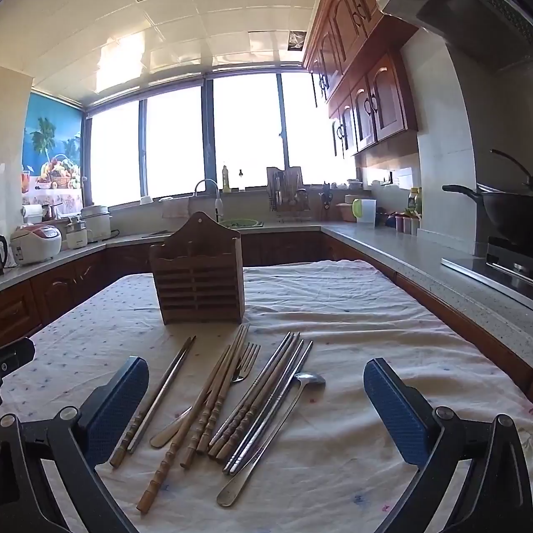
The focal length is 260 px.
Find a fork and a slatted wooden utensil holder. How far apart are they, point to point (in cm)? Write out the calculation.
Fork: pixel (251, 352), depth ≈ 33.4 cm
Slatted wooden utensil holder: pixel (198, 266), depth ≈ 40.0 cm
Difference in the image plane ≈ 14.6 cm
Depth difference = 40.0 - 33.4 = 6.6 cm
Total distance = √(difference in the image plane² + depth difference²) = √(14.6² + 6.6²) = 16.0 cm
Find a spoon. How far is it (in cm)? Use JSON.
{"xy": [232, 489], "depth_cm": 14.2}
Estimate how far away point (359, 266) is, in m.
0.691
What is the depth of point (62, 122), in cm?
152.6
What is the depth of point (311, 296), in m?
0.514
